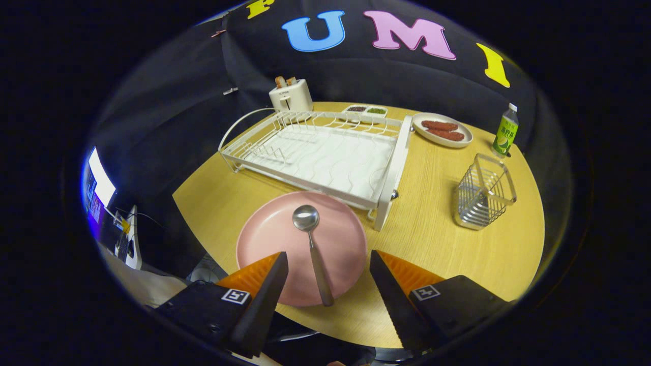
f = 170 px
Seen from the camera, point (262, 89) lies at a depth of 30 inches.
The camera sees point (293, 269) at a depth of 8 inches.
From the lens, point (457, 145) is about 13 inches away.
Point (300, 244) has a depth from the camera of 9 inches.
The direct distance between point (290, 248) and point (317, 123) works out to 18 inches.
